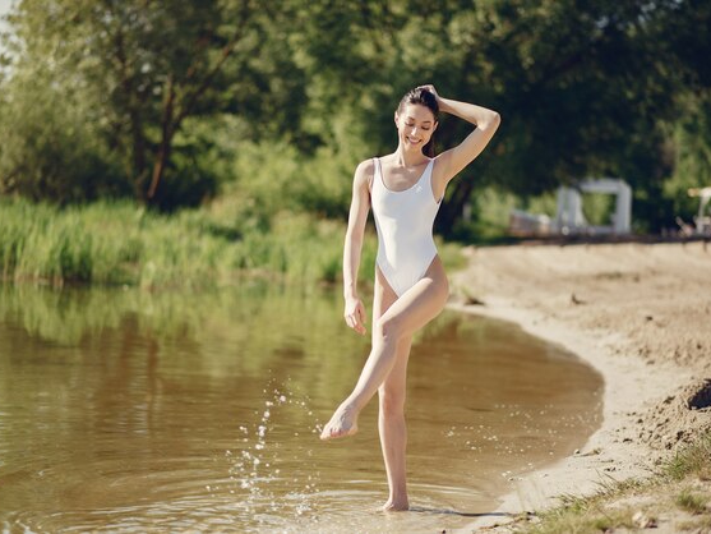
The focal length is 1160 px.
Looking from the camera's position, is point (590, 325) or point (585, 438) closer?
point (585, 438)

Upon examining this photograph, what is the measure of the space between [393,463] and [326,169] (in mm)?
33080

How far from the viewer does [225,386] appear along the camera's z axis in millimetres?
9590

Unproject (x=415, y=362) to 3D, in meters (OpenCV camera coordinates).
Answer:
(0.60, 0.96, 11.69)

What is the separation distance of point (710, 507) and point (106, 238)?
55.4 feet

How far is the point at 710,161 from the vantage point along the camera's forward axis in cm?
4206

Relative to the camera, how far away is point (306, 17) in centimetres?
3736

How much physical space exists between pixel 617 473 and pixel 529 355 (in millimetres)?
5774

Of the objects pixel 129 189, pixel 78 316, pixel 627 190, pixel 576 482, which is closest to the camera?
pixel 576 482

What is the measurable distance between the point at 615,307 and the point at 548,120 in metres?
22.3

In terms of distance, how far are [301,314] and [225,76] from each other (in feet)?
78.1

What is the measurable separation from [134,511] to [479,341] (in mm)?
8338

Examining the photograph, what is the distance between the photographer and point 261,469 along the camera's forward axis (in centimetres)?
672

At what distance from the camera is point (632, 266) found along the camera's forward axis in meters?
24.5

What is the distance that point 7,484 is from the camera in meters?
6.12

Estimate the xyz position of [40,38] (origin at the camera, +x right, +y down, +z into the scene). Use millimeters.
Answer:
(-9316, -6733, 34239)

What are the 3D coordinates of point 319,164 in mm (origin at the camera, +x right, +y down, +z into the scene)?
(-1212, -3484, 39395)

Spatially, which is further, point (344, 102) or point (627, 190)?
point (627, 190)

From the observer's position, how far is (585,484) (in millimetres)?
6390

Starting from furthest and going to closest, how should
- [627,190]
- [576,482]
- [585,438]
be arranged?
1. [627,190]
2. [585,438]
3. [576,482]

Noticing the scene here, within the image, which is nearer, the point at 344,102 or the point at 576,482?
the point at 576,482

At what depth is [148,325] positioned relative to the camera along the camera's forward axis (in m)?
14.0

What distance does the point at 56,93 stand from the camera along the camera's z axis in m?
30.3
